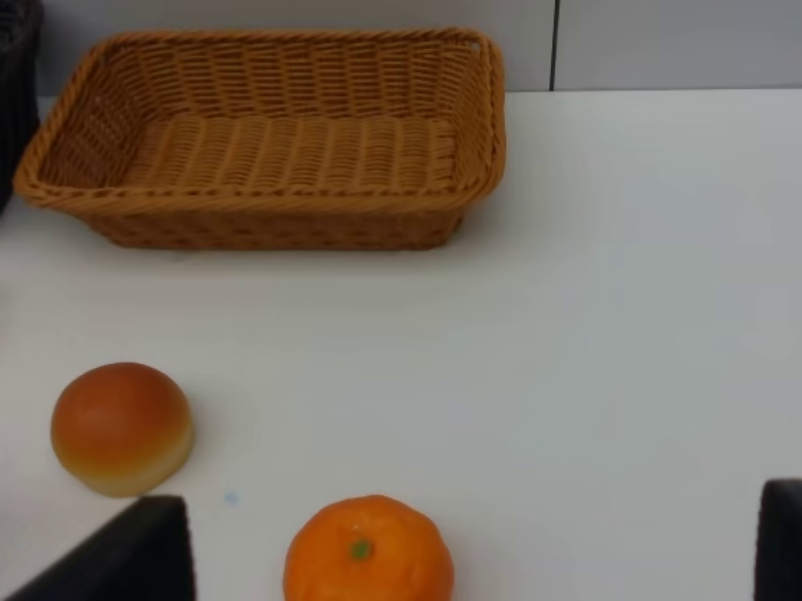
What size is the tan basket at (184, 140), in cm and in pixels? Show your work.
True span ≈ 28.9 cm
Opposite edges: (34, 139), (504, 139)
Apparent span = 504 - 34 = 470 px
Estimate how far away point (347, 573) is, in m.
0.341
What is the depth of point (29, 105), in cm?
58.3
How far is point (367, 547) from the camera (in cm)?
34.9
